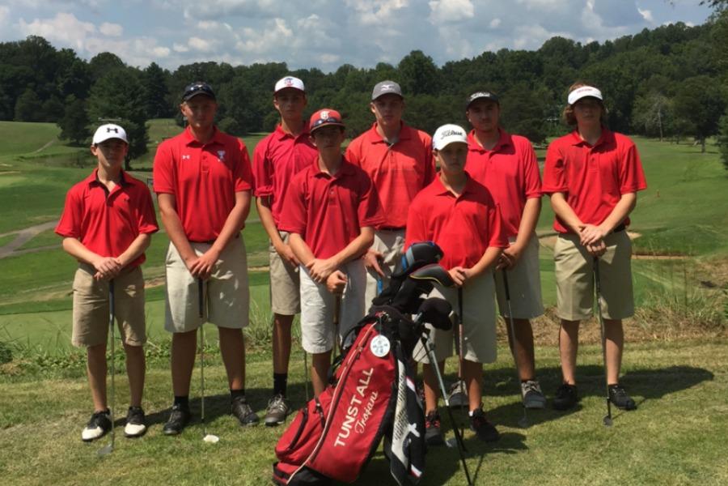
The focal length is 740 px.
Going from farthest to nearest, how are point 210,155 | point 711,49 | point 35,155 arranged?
1. point 35,155
2. point 711,49
3. point 210,155

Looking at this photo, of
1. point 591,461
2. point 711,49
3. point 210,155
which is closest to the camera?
point 591,461

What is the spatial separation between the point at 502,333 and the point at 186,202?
472 cm

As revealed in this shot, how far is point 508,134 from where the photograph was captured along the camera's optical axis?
5586 mm

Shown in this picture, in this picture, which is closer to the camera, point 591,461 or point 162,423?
point 591,461

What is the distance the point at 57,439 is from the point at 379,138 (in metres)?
3.21

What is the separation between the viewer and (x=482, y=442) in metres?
4.86

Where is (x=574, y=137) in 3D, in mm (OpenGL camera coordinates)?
(1606, 805, -5648)

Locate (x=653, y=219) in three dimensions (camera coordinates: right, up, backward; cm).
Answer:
(1139, 91, -2911)

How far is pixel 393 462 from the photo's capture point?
4059mm

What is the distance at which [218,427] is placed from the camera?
18.0ft

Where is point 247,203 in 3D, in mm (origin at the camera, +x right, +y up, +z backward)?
(-872, 293, -5527)

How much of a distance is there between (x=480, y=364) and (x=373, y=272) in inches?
40.9

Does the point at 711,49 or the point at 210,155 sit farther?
the point at 711,49

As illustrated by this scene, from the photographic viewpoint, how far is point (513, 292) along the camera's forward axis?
5695 mm

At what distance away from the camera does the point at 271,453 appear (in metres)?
4.86

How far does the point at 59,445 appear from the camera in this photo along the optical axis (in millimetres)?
5203

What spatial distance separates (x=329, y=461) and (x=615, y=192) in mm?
2951

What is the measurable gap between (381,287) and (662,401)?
7.40 ft

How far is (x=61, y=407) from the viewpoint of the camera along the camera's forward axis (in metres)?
6.04

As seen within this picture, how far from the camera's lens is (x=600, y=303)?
564cm

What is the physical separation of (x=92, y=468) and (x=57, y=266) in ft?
78.8

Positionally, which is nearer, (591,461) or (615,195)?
(591,461)
